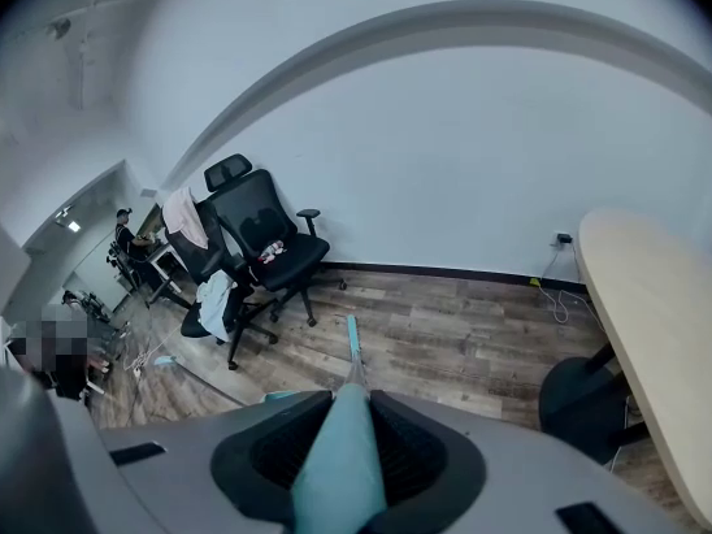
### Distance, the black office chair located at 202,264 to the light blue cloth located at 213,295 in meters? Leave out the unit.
0.347

